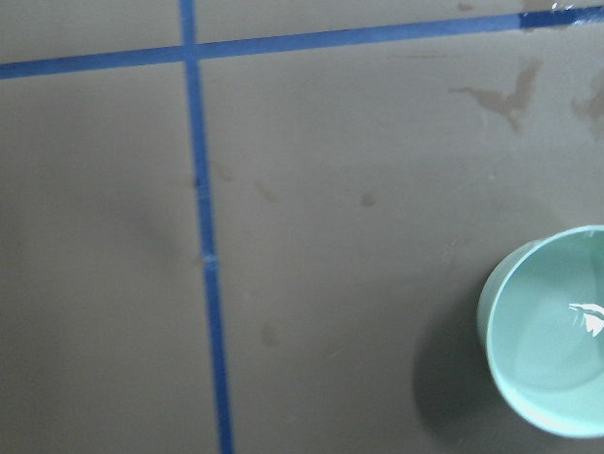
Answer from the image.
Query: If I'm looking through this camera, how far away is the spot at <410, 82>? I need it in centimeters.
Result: approximately 29.0 cm
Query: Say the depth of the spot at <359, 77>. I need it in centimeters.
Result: approximately 29.0 cm
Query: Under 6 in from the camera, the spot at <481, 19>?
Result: no
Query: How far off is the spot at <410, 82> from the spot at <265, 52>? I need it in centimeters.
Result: approximately 9.4 cm
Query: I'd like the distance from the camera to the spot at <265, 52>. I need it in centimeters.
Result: approximately 28.9 cm
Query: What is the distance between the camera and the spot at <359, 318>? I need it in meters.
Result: approximately 0.298 m
